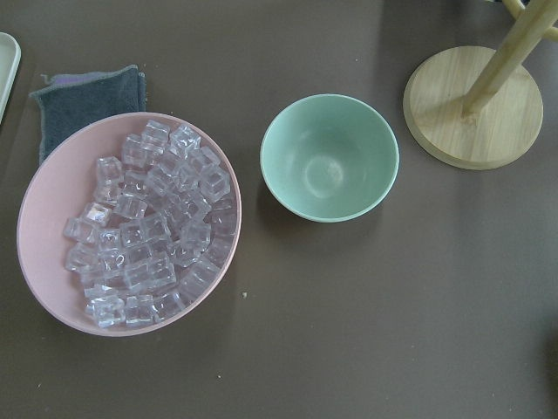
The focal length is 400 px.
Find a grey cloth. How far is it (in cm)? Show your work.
Pixel: (87, 99)
Edge pixels: (40, 120), (146, 103)
Size in pixels = sqrt((146 - 40)^2 + (120 - 103)^2) = 107 px
Actual size ≈ 12.9 cm
Depth = focal length * actual size / size in pixels = 400 * 12.9 / 107 = 48.2 cm
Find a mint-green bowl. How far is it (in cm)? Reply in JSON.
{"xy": [330, 165], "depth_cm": 43.9}
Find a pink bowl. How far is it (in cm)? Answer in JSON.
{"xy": [38, 217], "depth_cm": 37.1}
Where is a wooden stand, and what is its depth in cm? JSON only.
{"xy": [475, 109], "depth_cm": 43.8}
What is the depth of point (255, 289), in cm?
42.0
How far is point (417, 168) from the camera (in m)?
0.45
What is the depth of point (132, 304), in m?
0.35
